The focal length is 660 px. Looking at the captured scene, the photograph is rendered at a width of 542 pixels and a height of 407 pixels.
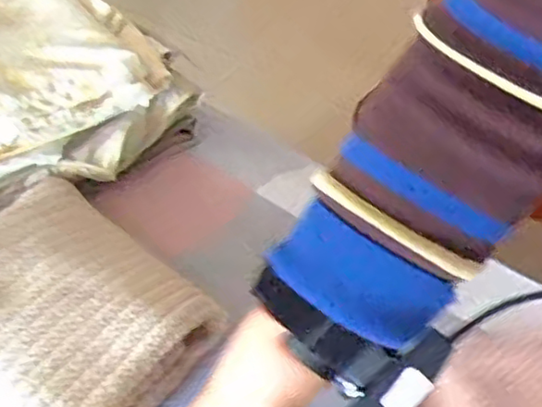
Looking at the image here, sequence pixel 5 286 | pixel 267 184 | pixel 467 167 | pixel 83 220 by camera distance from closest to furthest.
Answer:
pixel 467 167 → pixel 5 286 → pixel 83 220 → pixel 267 184

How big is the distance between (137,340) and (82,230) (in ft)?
0.409

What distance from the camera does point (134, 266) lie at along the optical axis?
49.6 cm

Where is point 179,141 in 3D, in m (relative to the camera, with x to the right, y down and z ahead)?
(-0.090, -0.061, 0.649)

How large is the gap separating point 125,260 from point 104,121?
0.152 metres

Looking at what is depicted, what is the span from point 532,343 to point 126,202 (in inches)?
13.35

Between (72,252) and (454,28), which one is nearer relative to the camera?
(454,28)

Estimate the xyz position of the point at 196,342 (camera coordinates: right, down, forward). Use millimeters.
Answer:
(-54, 101, 477)

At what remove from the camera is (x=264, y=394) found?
33.1 centimetres

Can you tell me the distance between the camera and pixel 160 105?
618 millimetres

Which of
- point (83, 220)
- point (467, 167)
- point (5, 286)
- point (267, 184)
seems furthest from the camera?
point (267, 184)

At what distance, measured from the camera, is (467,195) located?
0.321 m

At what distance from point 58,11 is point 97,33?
0.191ft

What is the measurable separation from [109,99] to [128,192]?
86mm

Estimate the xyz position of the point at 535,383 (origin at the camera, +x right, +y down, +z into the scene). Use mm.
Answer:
(176, 120, 456)

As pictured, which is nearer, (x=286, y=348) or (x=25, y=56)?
(x=286, y=348)

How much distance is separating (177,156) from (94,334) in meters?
0.237

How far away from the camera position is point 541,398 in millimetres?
449

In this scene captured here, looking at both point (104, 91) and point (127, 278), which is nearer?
point (127, 278)

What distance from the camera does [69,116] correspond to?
1.804 feet

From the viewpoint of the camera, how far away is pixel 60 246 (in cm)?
50.2

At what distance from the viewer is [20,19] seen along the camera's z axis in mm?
625

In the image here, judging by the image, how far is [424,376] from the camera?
34.7 centimetres
